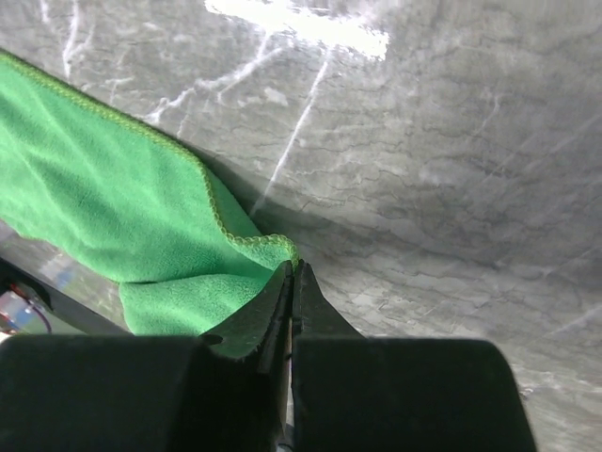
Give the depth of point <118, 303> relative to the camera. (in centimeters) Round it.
39 centimeters
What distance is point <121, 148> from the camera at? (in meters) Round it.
0.18 meters
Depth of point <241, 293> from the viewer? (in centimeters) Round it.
18 centimeters
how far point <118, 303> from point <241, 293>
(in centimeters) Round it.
28 centimeters
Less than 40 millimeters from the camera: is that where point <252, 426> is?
no
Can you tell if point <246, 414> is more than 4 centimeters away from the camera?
yes
